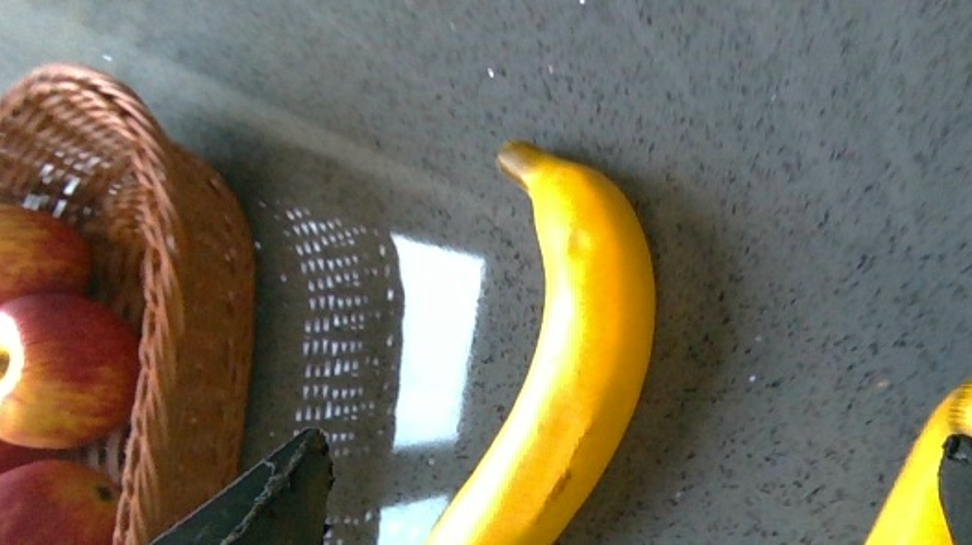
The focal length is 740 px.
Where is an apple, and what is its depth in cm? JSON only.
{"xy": [60, 353], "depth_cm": 33.1}
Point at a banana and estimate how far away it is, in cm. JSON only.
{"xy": [540, 470], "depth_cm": 25.4}
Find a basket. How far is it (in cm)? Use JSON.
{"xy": [76, 150], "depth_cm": 40.4}
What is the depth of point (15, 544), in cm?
31.3
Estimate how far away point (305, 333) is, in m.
0.36
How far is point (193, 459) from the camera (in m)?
0.33
